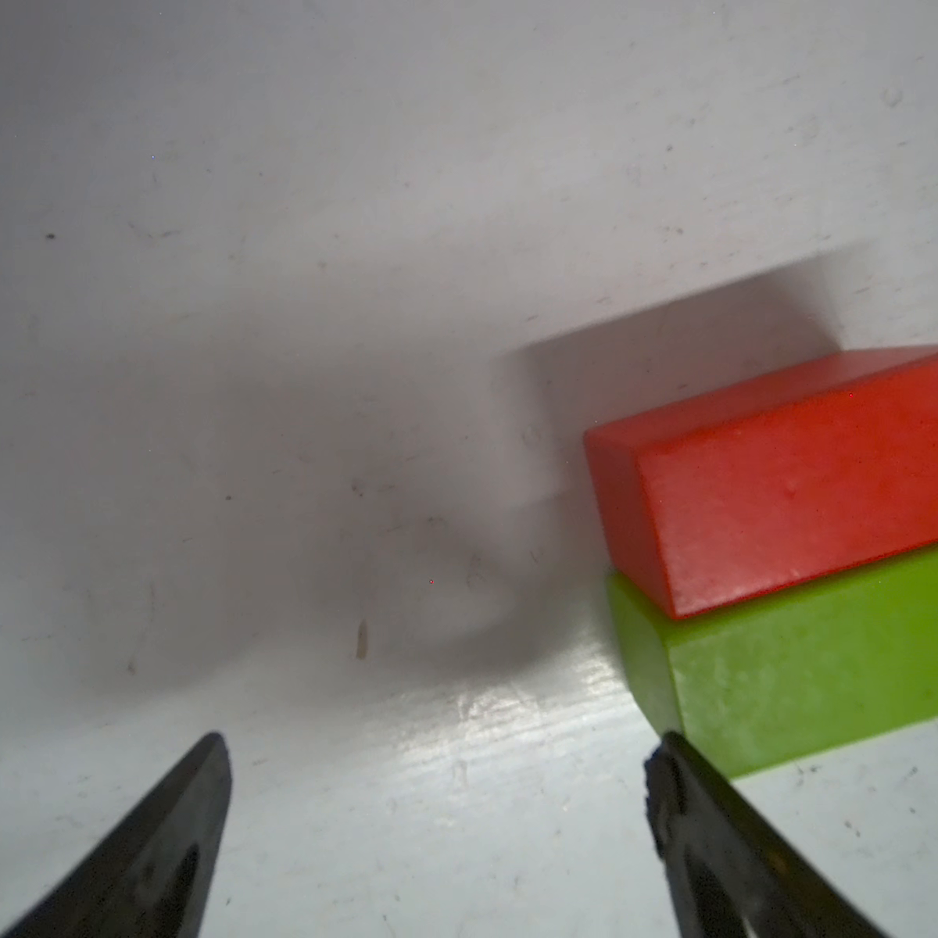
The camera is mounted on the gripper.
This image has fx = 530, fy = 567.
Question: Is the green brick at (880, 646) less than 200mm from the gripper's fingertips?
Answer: Yes

